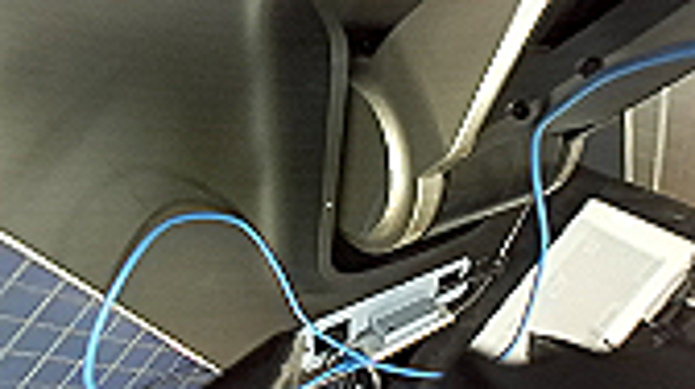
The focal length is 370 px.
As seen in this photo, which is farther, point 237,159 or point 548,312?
point 548,312

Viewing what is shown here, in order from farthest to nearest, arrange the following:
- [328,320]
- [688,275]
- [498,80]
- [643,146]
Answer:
[643,146], [688,275], [328,320], [498,80]

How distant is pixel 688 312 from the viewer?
32.90 inches

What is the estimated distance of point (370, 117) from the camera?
206 millimetres

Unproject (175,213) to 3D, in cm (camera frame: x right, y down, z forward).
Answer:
(-10.0, 0.5, 22.3)

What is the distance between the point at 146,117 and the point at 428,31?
0.498 ft

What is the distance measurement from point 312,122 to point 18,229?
0.160m

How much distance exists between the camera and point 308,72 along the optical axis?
21.1cm

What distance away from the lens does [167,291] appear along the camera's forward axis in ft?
0.782

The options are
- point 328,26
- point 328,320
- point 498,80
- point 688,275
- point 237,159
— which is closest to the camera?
point 498,80

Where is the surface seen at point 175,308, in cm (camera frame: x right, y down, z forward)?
(-11.1, 6.9, 24.6)

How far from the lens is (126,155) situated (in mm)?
198

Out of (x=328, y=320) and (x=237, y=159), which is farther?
(x=328, y=320)

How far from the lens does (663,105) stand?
1.168 meters

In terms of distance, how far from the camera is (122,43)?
181 mm

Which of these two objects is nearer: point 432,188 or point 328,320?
point 432,188

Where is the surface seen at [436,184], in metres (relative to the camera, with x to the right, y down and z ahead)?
(0.052, -0.011, 0.205)

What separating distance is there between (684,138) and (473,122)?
1.547m

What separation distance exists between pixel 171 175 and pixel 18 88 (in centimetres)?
7.7

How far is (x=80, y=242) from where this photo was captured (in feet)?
0.657

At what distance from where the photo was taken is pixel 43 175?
0.182m

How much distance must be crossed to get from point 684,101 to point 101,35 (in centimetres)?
148.6

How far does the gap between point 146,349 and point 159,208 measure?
557 mm
